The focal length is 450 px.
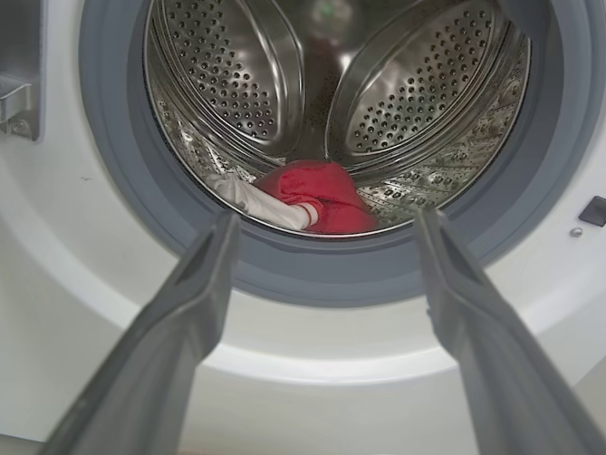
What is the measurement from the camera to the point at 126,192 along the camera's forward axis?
333 millimetres

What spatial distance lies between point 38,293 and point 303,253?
0.217m

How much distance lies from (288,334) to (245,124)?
395 mm

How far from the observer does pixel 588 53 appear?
0.253 metres

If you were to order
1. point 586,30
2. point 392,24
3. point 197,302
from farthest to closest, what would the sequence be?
point 392,24
point 586,30
point 197,302

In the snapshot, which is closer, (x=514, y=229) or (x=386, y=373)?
(x=514, y=229)

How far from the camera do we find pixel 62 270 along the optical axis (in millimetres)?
364

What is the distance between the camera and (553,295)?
0.368m

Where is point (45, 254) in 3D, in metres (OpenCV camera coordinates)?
(-0.197, 0.020, 0.355)

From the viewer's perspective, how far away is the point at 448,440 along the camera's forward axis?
0.487 m

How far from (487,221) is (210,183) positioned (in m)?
0.253

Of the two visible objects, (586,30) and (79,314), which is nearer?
(586,30)

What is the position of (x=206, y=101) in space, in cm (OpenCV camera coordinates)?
(-14.7, -19.3, 68.2)

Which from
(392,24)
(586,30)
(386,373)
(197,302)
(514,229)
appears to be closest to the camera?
(197,302)

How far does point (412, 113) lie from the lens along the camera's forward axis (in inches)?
26.76

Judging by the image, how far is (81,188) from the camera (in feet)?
1.102

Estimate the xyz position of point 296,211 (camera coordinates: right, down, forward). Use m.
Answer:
(-0.007, -0.016, 0.464)

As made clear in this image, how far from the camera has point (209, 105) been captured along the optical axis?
2.247 feet

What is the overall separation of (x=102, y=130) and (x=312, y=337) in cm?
24.8

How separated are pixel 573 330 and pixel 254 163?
0.507m

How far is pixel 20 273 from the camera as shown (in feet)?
1.181

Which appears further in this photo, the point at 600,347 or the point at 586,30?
the point at 600,347

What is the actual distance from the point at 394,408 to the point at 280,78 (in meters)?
0.467
